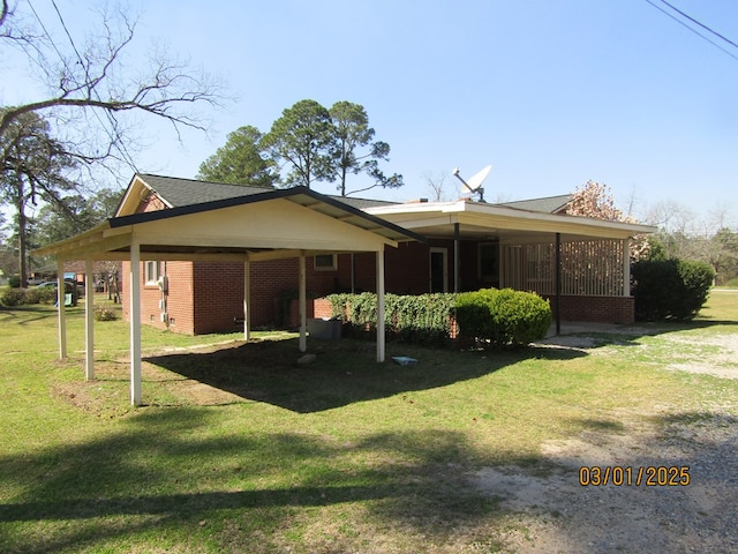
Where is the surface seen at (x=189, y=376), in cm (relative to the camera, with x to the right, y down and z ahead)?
(-297, 165, 845)

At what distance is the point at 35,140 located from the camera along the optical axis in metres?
22.7

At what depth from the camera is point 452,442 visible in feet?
16.4

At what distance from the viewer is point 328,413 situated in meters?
6.08

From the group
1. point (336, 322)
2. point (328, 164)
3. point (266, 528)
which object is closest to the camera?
point (266, 528)

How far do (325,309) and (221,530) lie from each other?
10.2 m

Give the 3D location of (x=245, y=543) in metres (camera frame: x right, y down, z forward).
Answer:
(-0.76, 1.63, 3.12)

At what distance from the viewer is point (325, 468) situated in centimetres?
431

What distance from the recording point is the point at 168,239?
6.35 m

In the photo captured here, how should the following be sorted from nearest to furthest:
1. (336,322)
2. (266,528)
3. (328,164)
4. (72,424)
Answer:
(266,528) < (72,424) < (336,322) < (328,164)

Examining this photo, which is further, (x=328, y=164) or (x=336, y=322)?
(x=328, y=164)

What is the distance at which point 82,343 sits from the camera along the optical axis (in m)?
13.4

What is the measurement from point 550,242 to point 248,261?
32.8ft

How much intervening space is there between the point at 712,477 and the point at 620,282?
1237cm

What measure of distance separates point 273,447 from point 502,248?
1450 centimetres

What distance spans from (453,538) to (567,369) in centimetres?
582

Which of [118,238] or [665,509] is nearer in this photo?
[665,509]

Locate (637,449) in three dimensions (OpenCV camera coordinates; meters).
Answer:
(2.50, 1.61, 4.75)

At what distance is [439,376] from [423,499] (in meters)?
4.38

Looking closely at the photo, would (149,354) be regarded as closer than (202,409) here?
No

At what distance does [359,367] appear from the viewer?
886 centimetres

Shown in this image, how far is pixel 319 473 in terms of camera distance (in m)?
4.18

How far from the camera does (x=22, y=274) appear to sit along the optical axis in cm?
4084
